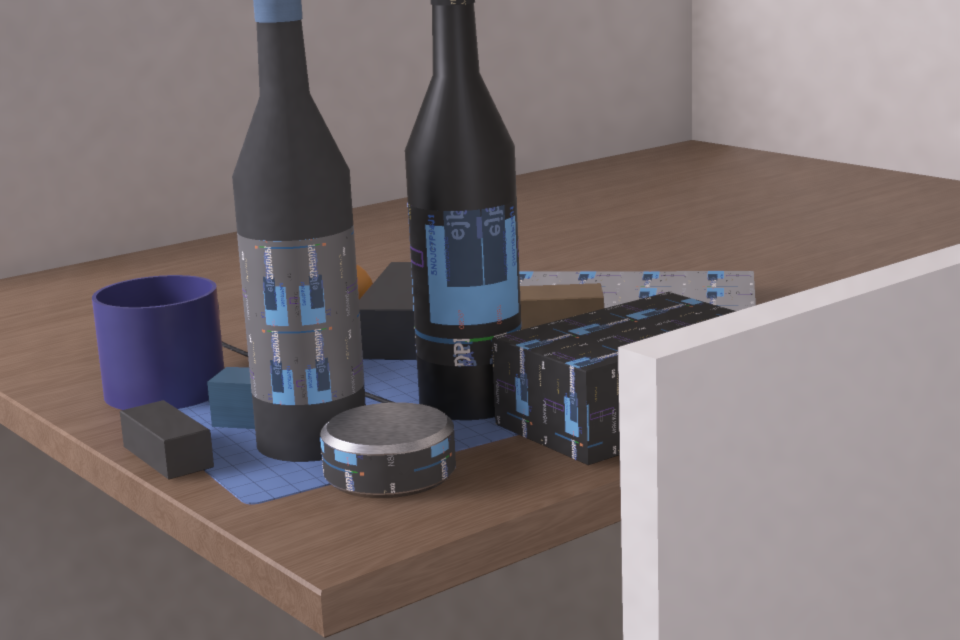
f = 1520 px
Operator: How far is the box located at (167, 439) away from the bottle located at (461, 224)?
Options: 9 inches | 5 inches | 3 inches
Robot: 9 inches
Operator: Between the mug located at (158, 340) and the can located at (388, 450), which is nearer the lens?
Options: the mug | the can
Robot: the can
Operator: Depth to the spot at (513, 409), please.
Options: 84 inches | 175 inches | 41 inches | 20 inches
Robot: 41 inches
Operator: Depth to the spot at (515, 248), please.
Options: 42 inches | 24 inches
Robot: 42 inches
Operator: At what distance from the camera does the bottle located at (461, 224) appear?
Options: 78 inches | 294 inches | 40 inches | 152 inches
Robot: 40 inches
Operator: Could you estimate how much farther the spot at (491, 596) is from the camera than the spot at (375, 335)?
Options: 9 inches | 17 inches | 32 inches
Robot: 32 inches
